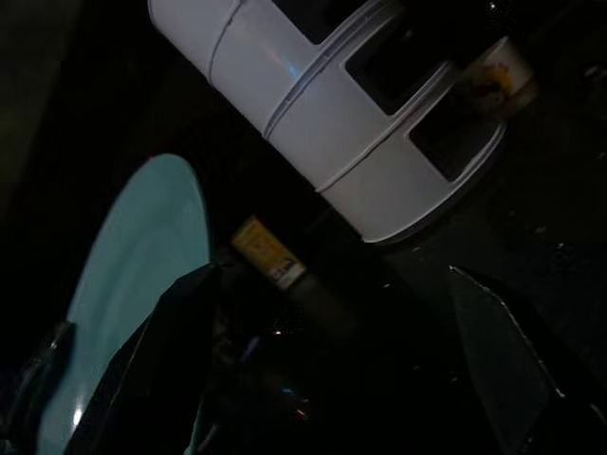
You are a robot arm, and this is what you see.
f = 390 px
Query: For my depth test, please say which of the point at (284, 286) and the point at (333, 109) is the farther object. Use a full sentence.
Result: Between the point at (284, 286) and the point at (333, 109), the greater distance from the camera belongs to the point at (284, 286).
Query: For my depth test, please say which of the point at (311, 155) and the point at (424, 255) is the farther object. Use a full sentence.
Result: Between the point at (311, 155) and the point at (424, 255), the greater distance from the camera belongs to the point at (311, 155).
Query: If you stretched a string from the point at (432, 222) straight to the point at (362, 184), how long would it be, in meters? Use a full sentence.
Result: As the crow flies, the point at (432, 222) to the point at (362, 184) is 0.088 m.
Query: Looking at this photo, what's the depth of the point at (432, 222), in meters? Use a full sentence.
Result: From the lens, the point at (432, 222) is about 0.429 m away.
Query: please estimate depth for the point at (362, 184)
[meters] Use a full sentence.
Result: The depth of the point at (362, 184) is 0.440 m.
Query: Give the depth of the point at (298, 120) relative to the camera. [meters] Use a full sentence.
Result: The image puts the point at (298, 120) at a depth of 0.435 m.
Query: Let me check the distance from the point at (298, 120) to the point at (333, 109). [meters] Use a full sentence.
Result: A straight line from the point at (298, 120) to the point at (333, 109) would be 0.042 m long.
